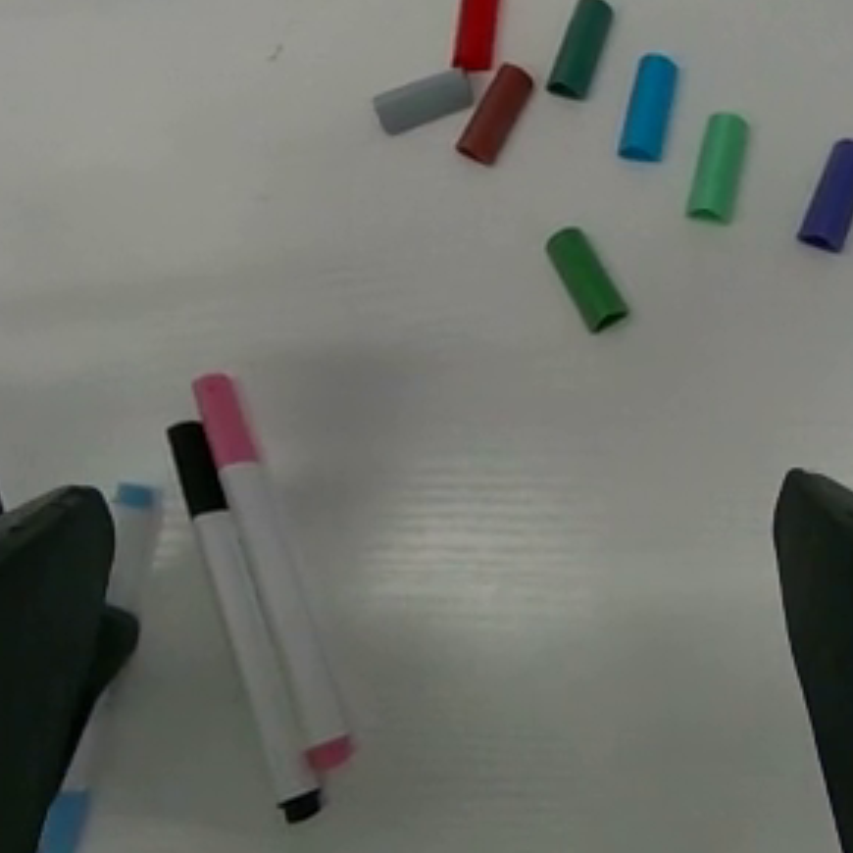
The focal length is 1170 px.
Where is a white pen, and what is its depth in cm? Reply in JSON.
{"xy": [292, 783], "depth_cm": 32.8}
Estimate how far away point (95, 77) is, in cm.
40.4
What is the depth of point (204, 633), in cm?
34.8
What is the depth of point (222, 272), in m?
0.375
